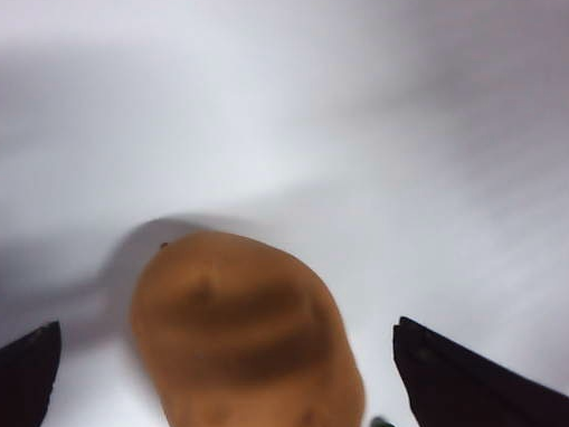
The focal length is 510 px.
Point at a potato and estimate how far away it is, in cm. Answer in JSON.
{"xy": [245, 350], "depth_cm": 14.8}
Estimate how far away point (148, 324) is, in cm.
15.9
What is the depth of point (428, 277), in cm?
25.2
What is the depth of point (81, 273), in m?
0.198
